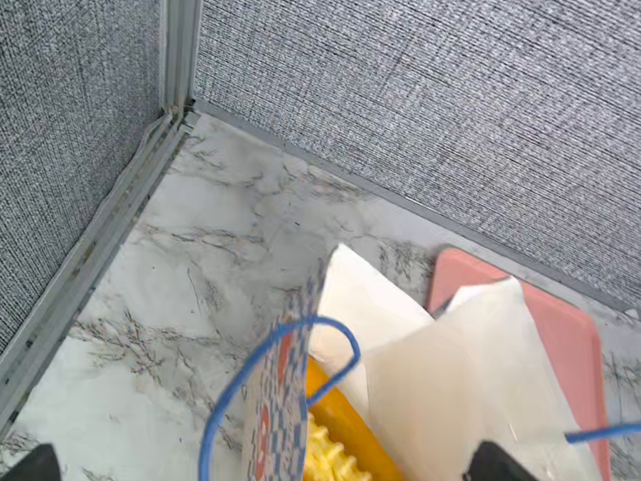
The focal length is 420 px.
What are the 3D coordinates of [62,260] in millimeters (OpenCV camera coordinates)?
(-339, 25, 499)

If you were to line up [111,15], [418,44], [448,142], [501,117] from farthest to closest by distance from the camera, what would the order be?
[448,142] > [501,117] > [418,44] > [111,15]

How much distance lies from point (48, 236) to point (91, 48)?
0.682ft

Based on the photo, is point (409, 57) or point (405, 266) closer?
point (409, 57)

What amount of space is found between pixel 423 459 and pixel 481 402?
85 mm

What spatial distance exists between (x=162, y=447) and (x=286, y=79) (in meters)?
0.48

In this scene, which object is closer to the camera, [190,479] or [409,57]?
[190,479]

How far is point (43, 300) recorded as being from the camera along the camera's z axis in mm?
463

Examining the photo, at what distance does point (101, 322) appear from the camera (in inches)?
17.21

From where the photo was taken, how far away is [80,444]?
38.5 cm

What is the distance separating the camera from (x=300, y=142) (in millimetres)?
691

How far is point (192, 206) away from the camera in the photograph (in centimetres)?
54.2

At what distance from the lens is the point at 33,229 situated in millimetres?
417

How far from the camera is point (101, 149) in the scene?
49.8 cm

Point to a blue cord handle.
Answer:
(209, 429)

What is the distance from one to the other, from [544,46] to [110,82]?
1.680 feet

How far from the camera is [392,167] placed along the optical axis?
2.302 feet

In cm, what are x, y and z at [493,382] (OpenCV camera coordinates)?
(11.3, 8.9, 30.5)
